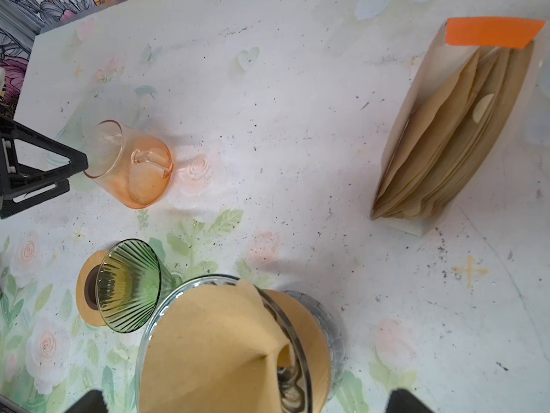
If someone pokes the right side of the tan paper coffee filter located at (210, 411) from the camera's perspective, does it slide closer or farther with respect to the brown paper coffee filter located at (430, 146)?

farther

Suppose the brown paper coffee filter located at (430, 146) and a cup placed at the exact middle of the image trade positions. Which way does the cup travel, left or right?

right

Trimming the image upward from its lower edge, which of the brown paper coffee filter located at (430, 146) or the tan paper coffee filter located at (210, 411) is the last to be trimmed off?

the brown paper coffee filter

